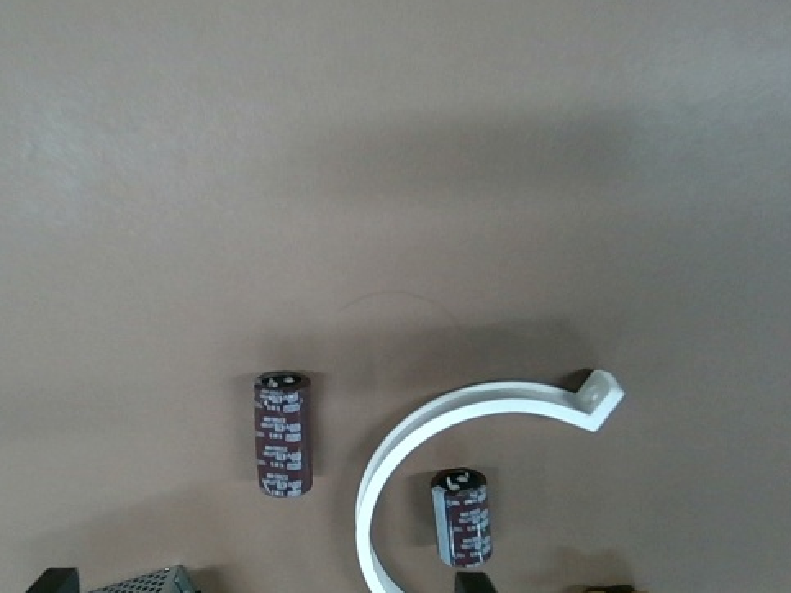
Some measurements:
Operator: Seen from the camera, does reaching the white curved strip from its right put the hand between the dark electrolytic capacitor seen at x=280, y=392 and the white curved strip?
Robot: No.
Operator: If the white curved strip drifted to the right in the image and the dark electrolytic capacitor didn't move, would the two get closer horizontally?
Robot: No.
